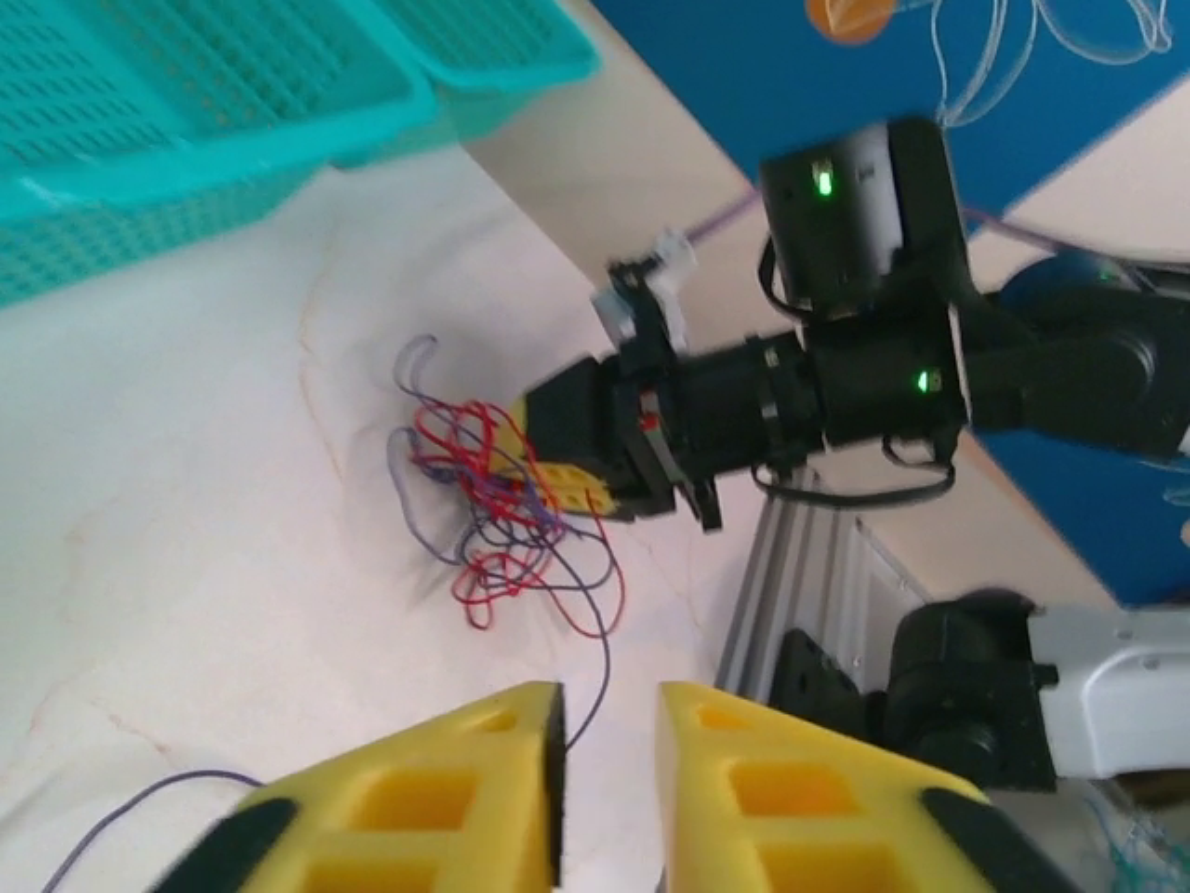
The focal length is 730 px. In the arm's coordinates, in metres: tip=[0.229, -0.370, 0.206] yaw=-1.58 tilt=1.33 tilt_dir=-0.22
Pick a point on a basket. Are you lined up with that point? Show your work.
Basket: pixel (162, 121)
Where the gripper would land, going straight down: below the picture
Offset right in the picture ≈ -0.144 m
Offset up in the picture ≈ 0.329 m
Picture right, in the arm's axes = (cos(yaw), sin(yaw)) = (cos(-1.58), sin(-1.58)) = (-0.009, -1.000)
Picture up, in the arm's axes = (-sin(yaw), cos(yaw)) = (1.000, -0.009)
Move = offset right * picture right + offset up * picture up = -0.144 * (-0.009, -1.000) + 0.329 * (1.000, -0.009) = (0.330, 0.141) m
Target = tip + move = (0.229, -0.370) + (0.330, 0.141) = (0.559, -0.229) m
Length of the move = sqrt(0.330^2 + 0.141^2) = 0.359 m
Lined up (within 0.02 m)? 0.359 >= 0.02, so no
